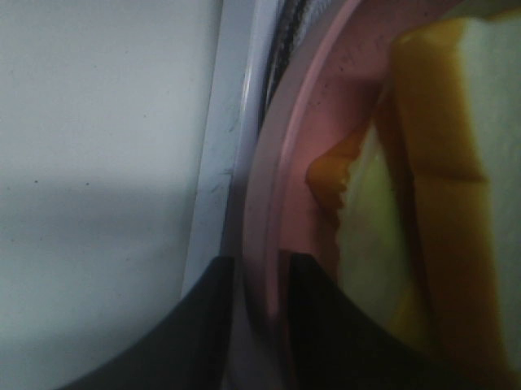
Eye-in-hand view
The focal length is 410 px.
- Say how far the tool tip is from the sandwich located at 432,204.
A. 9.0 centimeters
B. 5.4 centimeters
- B. 5.4 centimeters
